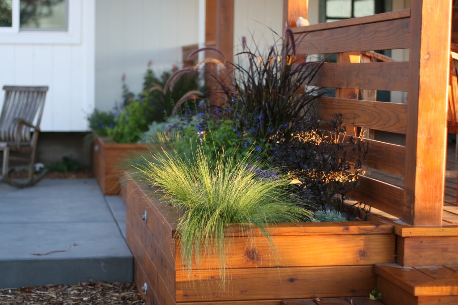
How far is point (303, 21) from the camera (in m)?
3.506
